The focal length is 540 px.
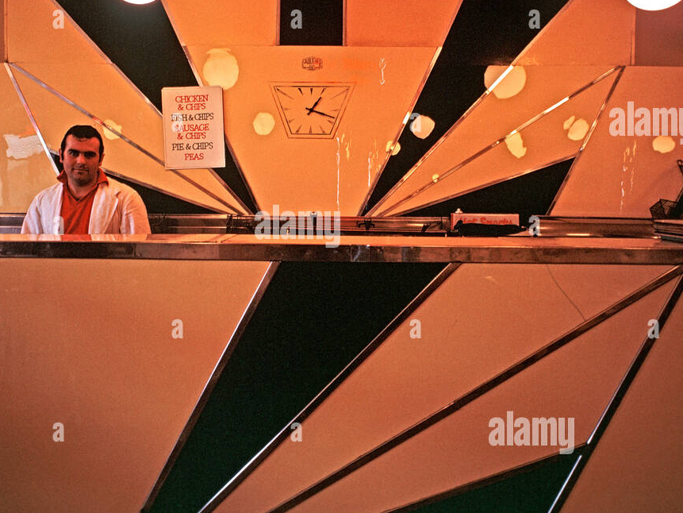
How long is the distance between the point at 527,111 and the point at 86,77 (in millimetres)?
2508

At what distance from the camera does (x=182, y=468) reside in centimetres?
118

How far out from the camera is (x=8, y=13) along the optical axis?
292 centimetres

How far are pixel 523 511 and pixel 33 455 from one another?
1.10 m

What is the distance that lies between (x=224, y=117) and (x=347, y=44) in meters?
0.81

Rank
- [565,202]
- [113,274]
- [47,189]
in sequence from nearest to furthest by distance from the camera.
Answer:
[113,274]
[47,189]
[565,202]

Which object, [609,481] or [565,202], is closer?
[609,481]

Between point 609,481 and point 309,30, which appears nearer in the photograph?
point 609,481

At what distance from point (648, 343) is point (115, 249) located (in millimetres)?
1179

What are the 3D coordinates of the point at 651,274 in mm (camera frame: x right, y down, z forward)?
(660, 39, 1224)

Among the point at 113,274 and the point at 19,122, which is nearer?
the point at 113,274

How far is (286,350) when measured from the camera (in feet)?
3.89

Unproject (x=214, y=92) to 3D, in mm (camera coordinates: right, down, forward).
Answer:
(-723, -926, 3033)

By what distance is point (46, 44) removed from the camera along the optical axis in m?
2.95

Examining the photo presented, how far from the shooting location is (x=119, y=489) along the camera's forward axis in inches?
46.4

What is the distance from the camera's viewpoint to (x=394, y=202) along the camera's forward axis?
3193mm

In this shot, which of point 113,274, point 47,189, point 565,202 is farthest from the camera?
point 565,202

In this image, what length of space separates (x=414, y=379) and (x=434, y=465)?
196 mm

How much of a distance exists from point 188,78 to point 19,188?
116 cm

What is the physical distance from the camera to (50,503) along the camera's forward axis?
3.84ft

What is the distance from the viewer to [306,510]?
1209 millimetres

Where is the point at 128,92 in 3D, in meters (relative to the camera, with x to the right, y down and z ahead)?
(-1.22, -0.94, 3.03)

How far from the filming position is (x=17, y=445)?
1.15m
